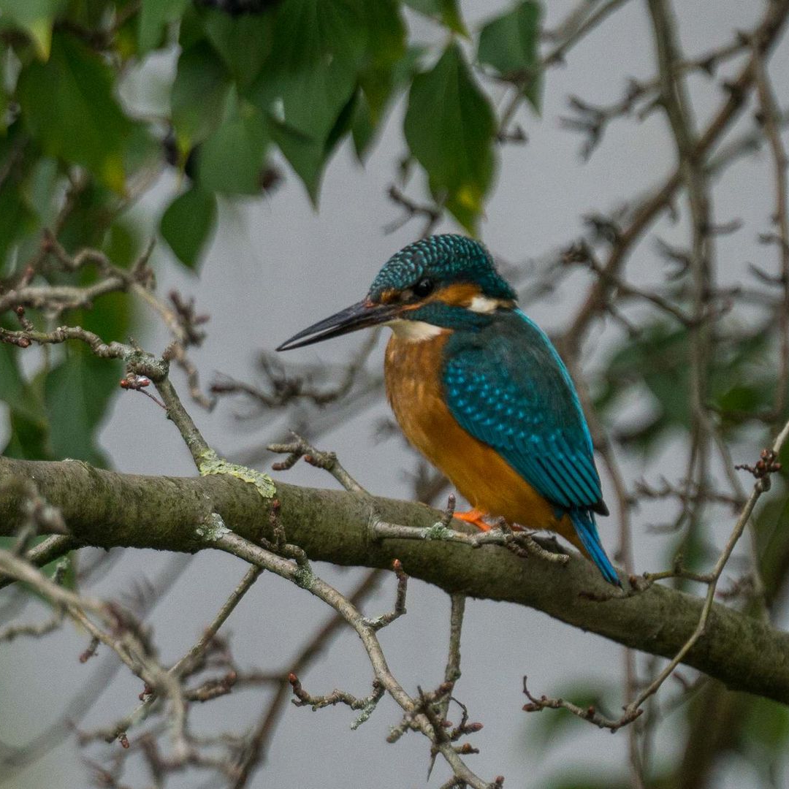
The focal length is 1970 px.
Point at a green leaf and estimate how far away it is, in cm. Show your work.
Pixel: (452, 134)
Edge pixels: (448, 46), (471, 229)
Span in pixels = √((471 - 448)² + (229 - 46)²) = 184 px
Actual span ≈ 5.5 cm
Depth = focal length · actual span / span in pixels = 1970 · 5.5 / 184 = 58.9 cm
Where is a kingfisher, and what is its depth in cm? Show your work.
Pixel: (479, 391)
Edge pixels: (389, 259), (616, 584)
Span in pixels = √((616 - 389)² + (584 - 259)²) = 396 px
Actual span ≈ 14.0 cm
Depth = focal length · actual span / span in pixels = 1970 · 14.0 / 396 = 69.6 cm
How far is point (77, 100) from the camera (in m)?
0.575
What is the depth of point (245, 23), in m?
0.550
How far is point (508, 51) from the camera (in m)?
0.601
